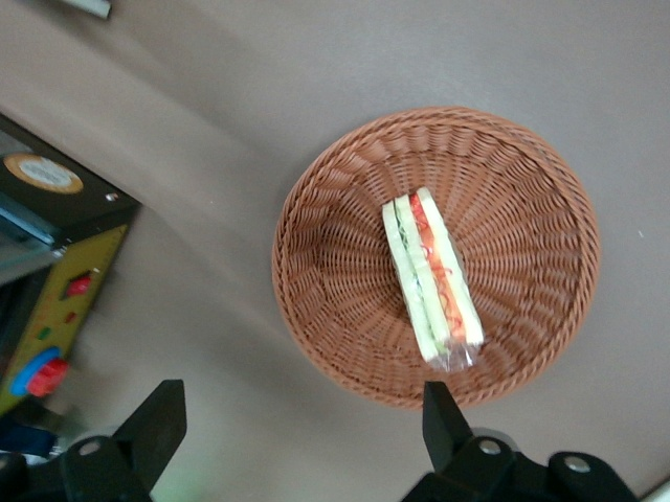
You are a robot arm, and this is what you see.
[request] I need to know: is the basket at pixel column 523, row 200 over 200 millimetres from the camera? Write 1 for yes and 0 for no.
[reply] 1
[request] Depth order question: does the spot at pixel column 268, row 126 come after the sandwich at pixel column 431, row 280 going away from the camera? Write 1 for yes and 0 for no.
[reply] 1
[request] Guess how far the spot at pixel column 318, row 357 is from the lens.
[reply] about 408 millimetres
